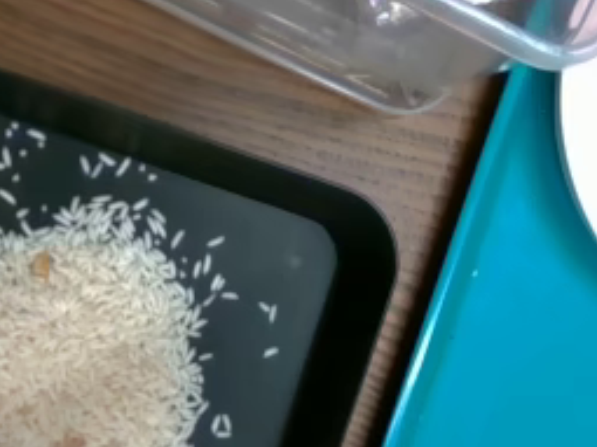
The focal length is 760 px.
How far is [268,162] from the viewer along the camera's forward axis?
24.1cm

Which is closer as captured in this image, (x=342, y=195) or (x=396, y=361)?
(x=342, y=195)

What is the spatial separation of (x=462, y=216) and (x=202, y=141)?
10.3 cm

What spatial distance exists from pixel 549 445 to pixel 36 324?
20.3cm

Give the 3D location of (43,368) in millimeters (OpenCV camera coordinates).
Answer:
(-89, 51, 260)

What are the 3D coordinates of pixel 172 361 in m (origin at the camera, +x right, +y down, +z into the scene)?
(-0.046, 0.050, 0.271)

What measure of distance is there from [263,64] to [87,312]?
0.360 feet

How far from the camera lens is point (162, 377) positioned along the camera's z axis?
27.0 centimetres

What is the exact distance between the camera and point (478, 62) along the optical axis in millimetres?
240

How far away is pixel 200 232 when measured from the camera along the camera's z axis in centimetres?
27.5

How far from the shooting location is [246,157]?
9.50 inches

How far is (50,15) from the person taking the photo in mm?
270

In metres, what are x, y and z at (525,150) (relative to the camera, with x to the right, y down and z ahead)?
(0.087, -0.027, 0.300)

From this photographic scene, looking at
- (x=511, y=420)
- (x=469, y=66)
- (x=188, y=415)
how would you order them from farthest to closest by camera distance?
1. (x=511, y=420)
2. (x=188, y=415)
3. (x=469, y=66)

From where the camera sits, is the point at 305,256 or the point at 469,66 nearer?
the point at 469,66

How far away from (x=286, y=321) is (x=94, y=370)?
0.071 metres

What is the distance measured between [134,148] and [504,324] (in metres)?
0.156

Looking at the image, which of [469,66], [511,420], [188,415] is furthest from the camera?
[511,420]

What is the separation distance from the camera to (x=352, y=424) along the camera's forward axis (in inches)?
11.28

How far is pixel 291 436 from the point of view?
0.915 ft

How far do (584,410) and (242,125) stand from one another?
0.177 metres

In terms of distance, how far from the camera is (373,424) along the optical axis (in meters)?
0.288

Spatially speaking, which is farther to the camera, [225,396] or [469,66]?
[225,396]
